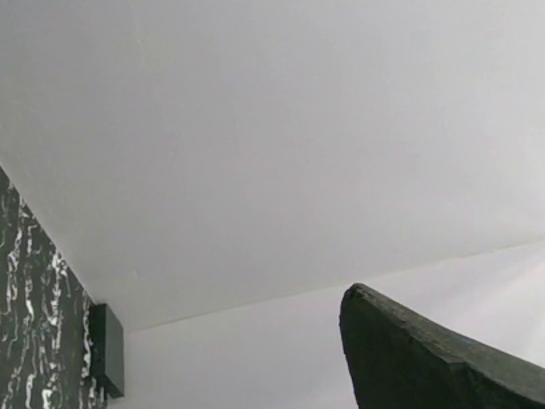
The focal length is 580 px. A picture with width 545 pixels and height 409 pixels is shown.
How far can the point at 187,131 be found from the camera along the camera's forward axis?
87.9cm

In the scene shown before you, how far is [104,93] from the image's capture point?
80.7 centimetres

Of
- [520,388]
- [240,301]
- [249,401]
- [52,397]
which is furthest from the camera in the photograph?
[240,301]

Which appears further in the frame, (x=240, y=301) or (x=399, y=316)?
(x=240, y=301)

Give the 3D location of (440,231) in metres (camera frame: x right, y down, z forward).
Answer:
(0.305, 0.051, 1.133)

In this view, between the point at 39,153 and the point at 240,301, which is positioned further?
the point at 240,301

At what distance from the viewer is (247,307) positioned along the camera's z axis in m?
1.20

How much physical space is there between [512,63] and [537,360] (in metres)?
0.48

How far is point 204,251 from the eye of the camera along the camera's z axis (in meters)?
1.07

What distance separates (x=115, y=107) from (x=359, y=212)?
476 mm

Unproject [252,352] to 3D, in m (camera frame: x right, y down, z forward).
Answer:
(-0.041, 0.288, 1.122)

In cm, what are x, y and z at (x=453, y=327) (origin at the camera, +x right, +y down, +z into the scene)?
(31.8, 22.0, 108.6)

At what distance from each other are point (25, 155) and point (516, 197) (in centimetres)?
85.0

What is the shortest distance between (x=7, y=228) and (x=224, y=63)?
40.1 centimetres

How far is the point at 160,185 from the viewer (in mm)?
942

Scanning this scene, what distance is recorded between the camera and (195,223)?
3.332 feet

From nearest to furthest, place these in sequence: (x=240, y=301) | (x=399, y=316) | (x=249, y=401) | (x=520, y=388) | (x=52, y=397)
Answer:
(x=520, y=388) < (x=399, y=316) < (x=52, y=397) < (x=249, y=401) < (x=240, y=301)

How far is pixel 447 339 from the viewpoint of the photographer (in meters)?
0.11

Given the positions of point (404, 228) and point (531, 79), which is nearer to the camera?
point (531, 79)

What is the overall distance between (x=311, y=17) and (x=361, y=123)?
0.20 meters

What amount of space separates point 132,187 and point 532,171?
0.68m

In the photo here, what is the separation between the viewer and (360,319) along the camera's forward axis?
139 mm

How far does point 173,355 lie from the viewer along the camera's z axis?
1144 millimetres
